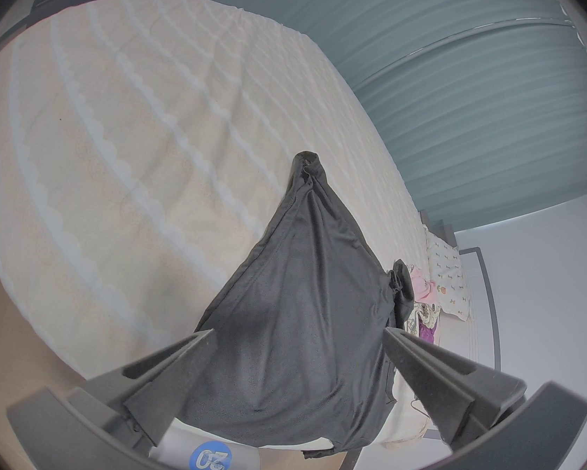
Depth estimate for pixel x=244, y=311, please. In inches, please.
It's about 6.8 inches away.
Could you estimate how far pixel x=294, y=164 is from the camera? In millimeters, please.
Around 298 millimeters.
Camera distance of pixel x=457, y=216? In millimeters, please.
Pixel x=457, y=216 sits about 1433 millimeters away.
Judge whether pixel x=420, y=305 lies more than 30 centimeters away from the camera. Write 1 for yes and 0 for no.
1
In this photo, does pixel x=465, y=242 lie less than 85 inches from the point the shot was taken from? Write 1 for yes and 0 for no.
1
